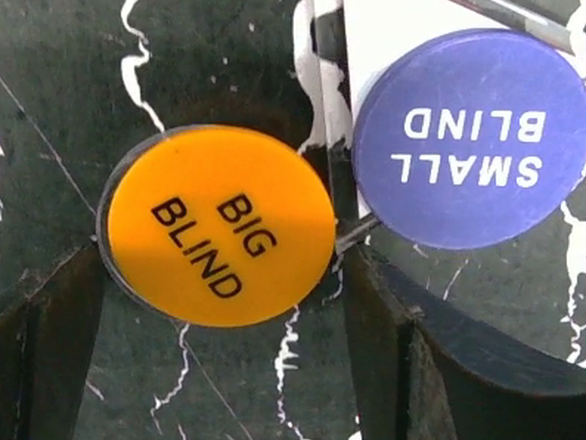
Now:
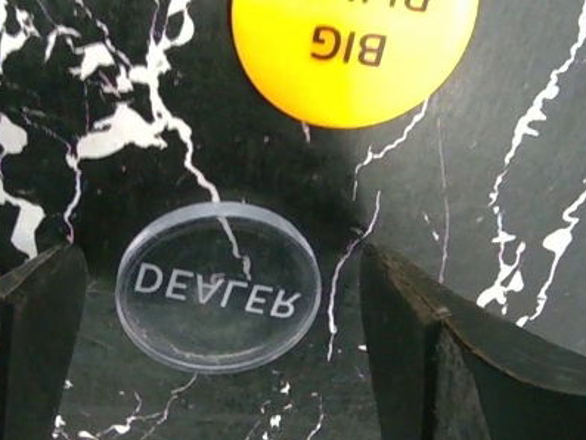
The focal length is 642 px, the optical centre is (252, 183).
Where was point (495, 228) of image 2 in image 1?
[296, 437]
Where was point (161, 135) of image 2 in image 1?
out of view
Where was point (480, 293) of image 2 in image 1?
out of view
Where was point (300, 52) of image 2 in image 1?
hidden
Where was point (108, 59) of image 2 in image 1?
out of view
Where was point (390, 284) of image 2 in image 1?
on the gripper
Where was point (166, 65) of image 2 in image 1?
out of view
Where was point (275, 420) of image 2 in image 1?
out of view
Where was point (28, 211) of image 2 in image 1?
out of view
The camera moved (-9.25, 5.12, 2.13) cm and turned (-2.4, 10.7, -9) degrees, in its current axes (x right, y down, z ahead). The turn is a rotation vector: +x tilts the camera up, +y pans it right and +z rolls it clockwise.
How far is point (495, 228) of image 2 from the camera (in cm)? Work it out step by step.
Match in image 1: (296, 437)
Lens distortion: small
With the camera's turn undone = (296, 437) rotated by (2.4, -10.7, 9) degrees = (138, 403)
Parallax in x = 138 - 495 = -357 px
Pixels from centre = 138 - 252 = -114 px
Depth = (focal length * move right - pixels from centre * move ahead) / parallax = (642 * (-9.25) - (-114) * 2.13) / (-357) = (-5938.5 - (-242.82)) / (-357) = -5695.68 / (-357) = 16.0 cm
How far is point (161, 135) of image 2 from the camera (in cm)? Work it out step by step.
Match in image 1: out of view, so can't triangulate
Depth by eye: about 13.8 cm
